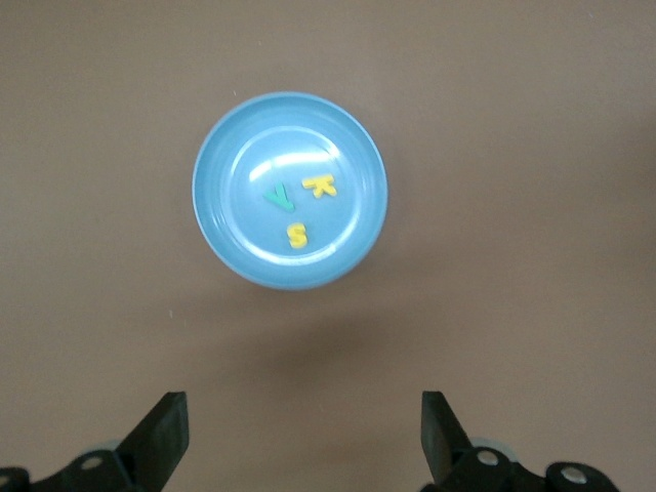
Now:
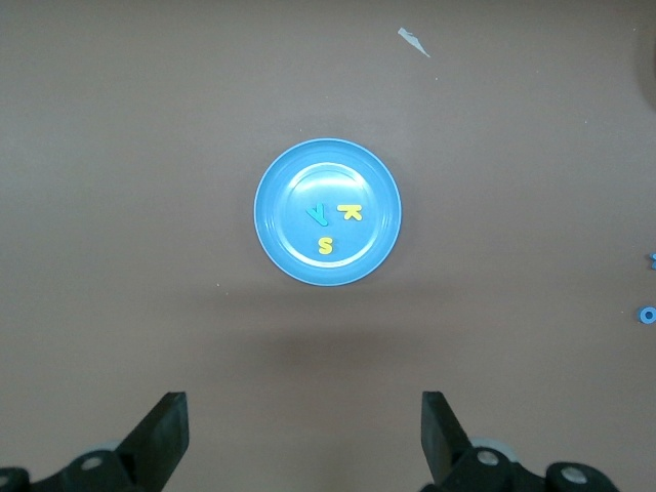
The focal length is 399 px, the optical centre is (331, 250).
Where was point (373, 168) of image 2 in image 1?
[338, 123]
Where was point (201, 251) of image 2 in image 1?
[137, 274]
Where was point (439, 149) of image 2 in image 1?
[417, 84]
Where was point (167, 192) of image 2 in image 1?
[75, 205]
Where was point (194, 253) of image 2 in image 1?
[129, 279]
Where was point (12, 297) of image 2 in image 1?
out of view
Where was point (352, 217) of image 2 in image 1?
[324, 193]
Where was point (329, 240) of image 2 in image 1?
[301, 227]
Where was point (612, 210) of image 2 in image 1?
[641, 123]
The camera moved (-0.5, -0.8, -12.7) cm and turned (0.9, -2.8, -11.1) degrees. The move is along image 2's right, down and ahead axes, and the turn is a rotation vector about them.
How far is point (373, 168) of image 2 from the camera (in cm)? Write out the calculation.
Match in image 1: (338, 123)
Lens distortion: small
Corrected for the turn = (338, 123) rotated by (-0.9, 2.8, 11.1) degrees = (381, 135)
Shift in y = 135 - 168 = -33 px
Pixels from centre = 135 - 250 = -115 px
Depth = (focal length * move down - pixels from centre * move ahead) / shift = (399 * (-0.8) - (-115) * (-12.7)) / (-33) = (-319.2 - 1460.5) / (-33) = -1779.7 / (-33) = 53.9 cm
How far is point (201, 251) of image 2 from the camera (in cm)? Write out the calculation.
Match in image 1: (137, 274)
Lens distortion: small
Corrected for the turn = (137, 274) rotated by (-0.9, 2.8, 11.1) degrees = (159, 245)
Shift in x = 159 - 201 = -42 px
Pixels from centre = 159 - 331 = -172 px
Depth = (focal length * move right - pixels from centre * move ahead) / shift = (399 * (-0.5) - (-172) * (-12.7)) / (-42) = (-199.5 - 2184.4) / (-42) = -2383.9 / (-42) = 56.8 cm
